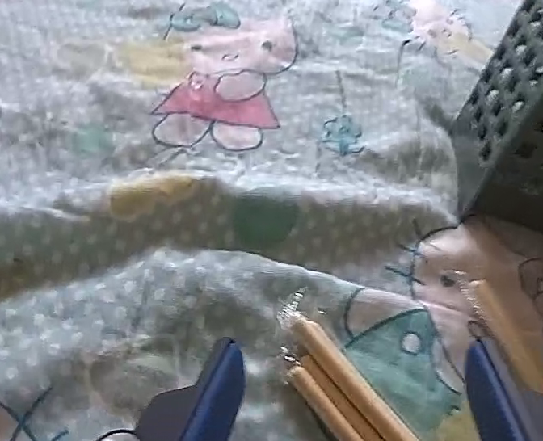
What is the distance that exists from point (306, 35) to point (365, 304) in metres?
0.164

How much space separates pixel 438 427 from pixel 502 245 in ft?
0.299

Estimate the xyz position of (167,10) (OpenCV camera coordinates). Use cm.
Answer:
(-5.8, -11.0, 24.5)

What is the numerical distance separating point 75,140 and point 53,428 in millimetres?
103

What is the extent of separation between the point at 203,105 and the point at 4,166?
0.084 m

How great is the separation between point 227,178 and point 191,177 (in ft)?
0.042

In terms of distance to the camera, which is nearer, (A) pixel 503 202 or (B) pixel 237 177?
(B) pixel 237 177

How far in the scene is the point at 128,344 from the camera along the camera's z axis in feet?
0.428

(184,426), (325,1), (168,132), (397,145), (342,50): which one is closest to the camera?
(184,426)

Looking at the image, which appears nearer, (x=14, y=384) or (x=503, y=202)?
(x=14, y=384)

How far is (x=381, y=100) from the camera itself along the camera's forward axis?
0.237m

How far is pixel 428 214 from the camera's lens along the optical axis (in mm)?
191

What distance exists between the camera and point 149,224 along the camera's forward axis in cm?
15.4

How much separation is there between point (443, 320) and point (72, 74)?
0.582 ft

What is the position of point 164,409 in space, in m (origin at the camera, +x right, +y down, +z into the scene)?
(-0.022, 0.037, 0.093)

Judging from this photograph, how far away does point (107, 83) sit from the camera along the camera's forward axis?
7.75 inches

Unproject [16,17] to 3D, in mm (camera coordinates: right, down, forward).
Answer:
(-132, -101, 213)

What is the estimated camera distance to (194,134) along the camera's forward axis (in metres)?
0.189

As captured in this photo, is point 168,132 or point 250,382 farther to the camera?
point 168,132

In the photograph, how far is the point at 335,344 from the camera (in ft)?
0.480

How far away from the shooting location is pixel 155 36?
22.7cm

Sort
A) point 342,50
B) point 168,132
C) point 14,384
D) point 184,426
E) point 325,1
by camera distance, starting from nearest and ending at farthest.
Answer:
1. point 184,426
2. point 14,384
3. point 168,132
4. point 342,50
5. point 325,1

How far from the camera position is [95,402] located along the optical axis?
0.118 meters
